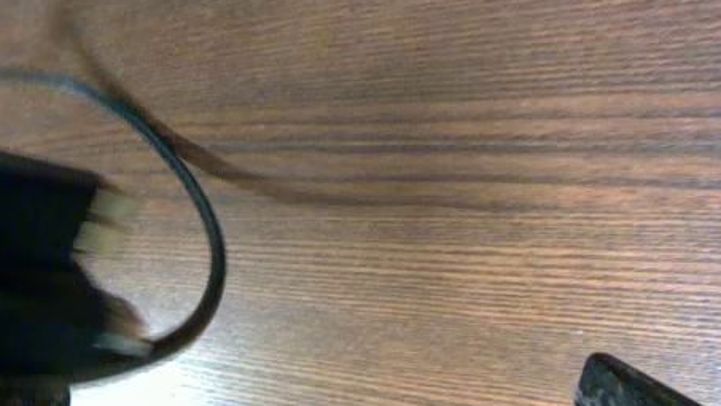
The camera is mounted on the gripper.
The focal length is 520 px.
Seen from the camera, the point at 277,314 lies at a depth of 20.3 cm.
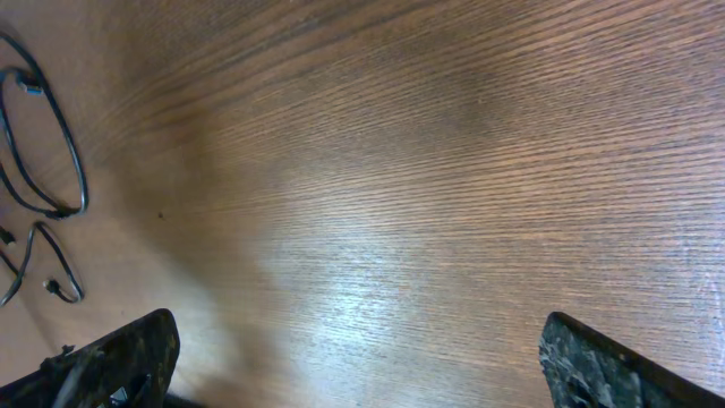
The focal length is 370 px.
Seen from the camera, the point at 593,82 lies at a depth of 13.0 cm.
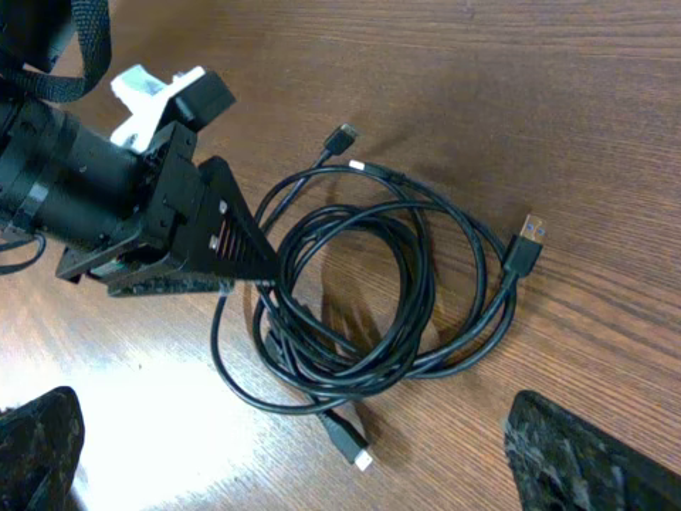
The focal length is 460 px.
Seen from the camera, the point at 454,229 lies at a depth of 30.3 cm.
